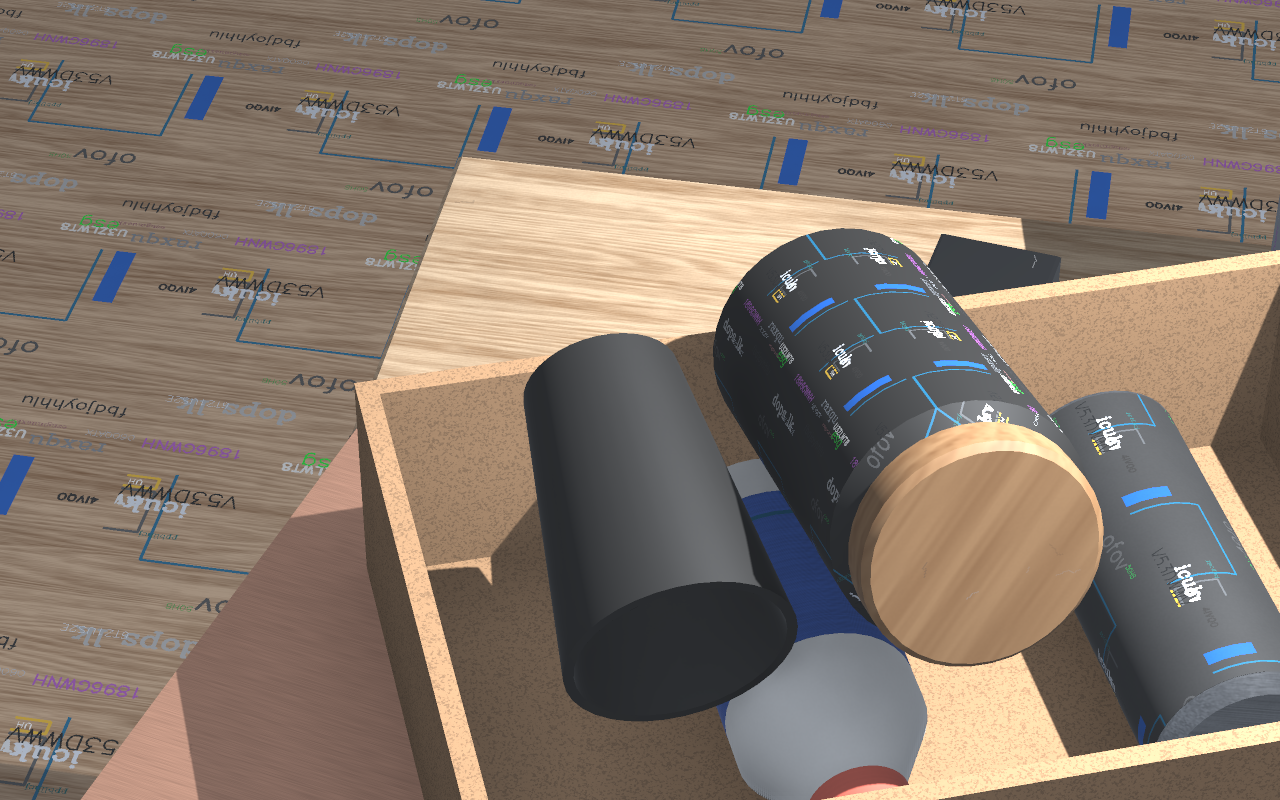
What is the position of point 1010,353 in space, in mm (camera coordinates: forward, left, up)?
(1009, -115, 14)

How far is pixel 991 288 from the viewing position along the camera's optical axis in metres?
1.061

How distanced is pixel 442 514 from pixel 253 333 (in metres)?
1.193

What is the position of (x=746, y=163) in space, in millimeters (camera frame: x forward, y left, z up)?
(2322, -76, 169)

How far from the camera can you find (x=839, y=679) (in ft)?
2.938

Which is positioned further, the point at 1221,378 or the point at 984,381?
the point at 1221,378

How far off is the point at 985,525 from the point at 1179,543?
0.399 feet

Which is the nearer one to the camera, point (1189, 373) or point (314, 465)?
point (1189, 373)

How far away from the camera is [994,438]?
83.2 centimetres

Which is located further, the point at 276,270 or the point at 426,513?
the point at 276,270

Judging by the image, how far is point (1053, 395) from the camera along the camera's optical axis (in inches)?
40.34

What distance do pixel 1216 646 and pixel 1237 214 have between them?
1.407 meters

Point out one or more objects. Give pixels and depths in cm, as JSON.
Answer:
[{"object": "jar", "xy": [907, 448], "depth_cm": 84.1}, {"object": "can", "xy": [1169, 580], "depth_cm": 93.0}]

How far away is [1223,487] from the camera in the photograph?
3.409 feet

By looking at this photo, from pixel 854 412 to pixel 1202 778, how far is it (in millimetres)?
133

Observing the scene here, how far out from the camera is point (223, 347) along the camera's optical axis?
7.085 ft

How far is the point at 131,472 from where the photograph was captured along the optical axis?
2062mm

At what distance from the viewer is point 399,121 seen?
7.744 ft
